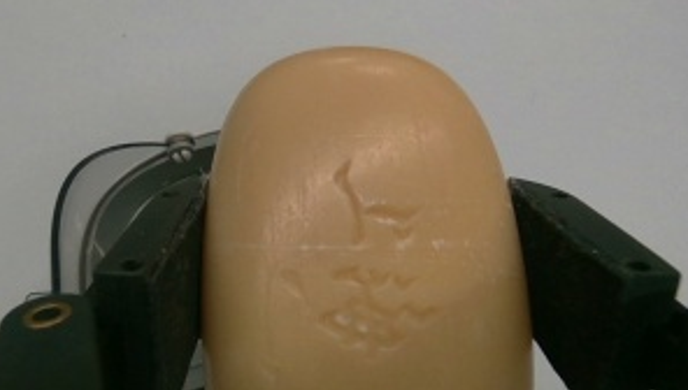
1. How far apart, point to point, are the spot at pixel (600, 249) and the spot at pixel (49, 91)?
A: 912mm B: 378mm C: 244mm D: 587mm
C: 244mm
2. From where this photo was taken, how far away is the spot at pixel (49, 91)?
A: 877mm B: 231mm C: 450mm
B: 231mm
3. what depth is the spot at pixel (321, 63) at
A: 199mm B: 426mm C: 93mm
C: 93mm
4. Camera-to-spot at pixel (473, 77) range?
A: 82mm B: 266mm C: 148mm D: 46mm
B: 266mm
5. From where this photo was taken, how far away is the spot at pixel (619, 100)?
A: 183mm B: 397mm C: 270mm
C: 270mm
6. As seen in the photo, which lies farther from the camera: the spot at pixel (661, 360) or the spot at pixel (8, 35)?
A: the spot at pixel (8, 35) B: the spot at pixel (661, 360)
A: the spot at pixel (8, 35)
7. Could you estimate how far the spot at pixel (600, 249) is from the camera?
A: 256mm B: 139mm C: 76mm D: 41mm
C: 76mm
